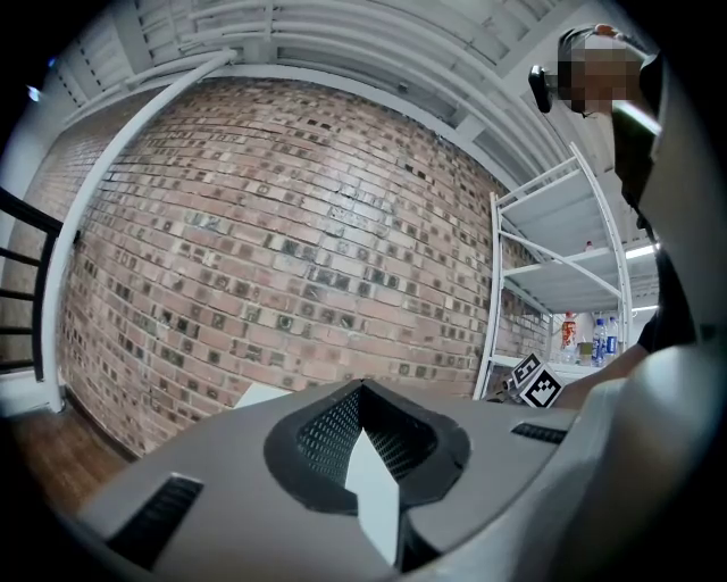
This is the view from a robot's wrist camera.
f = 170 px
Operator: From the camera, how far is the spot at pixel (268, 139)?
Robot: The depth is 56.8 cm.
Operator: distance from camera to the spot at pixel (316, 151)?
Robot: It's 62.4 cm away.
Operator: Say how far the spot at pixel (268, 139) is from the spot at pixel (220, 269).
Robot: It comes to 62.3 cm.
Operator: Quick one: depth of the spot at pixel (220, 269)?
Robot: The camera is 46.9 cm from the spot at pixel (220, 269).
